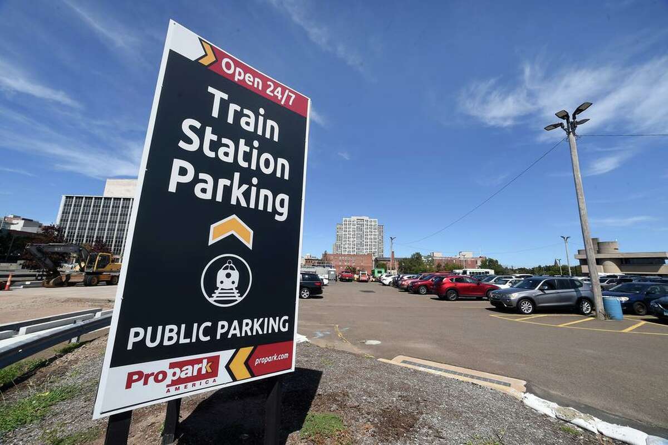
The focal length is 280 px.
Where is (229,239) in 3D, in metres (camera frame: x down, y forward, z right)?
(0.12, 2.03, -0.75)

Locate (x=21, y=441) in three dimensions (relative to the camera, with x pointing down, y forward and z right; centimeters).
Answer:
(213, 274, -303)

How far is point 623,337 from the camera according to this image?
781cm

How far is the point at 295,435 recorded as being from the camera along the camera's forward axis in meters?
2.78

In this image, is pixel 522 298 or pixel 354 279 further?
pixel 354 279

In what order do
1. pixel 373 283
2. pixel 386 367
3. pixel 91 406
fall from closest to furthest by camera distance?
pixel 91 406
pixel 386 367
pixel 373 283

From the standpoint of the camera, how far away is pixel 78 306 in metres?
11.6

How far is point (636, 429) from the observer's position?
302 centimetres

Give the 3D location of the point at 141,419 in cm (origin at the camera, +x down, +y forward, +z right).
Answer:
(225, 324, -221)

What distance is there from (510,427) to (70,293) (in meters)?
21.5

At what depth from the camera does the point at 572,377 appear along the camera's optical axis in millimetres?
4730

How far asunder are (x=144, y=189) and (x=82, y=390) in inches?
160

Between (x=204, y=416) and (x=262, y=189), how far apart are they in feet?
8.93

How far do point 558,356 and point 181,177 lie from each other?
25.1ft

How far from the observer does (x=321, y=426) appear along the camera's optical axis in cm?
294

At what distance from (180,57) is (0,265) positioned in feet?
237

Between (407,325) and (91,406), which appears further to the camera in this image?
(407,325)

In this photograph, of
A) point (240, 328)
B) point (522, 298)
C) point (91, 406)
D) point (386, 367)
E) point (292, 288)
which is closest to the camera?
point (240, 328)

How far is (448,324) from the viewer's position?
9.38 meters

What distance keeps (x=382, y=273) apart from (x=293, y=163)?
191 feet

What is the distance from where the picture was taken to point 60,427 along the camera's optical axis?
299cm

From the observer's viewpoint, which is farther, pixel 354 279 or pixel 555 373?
pixel 354 279

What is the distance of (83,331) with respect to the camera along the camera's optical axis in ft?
18.8
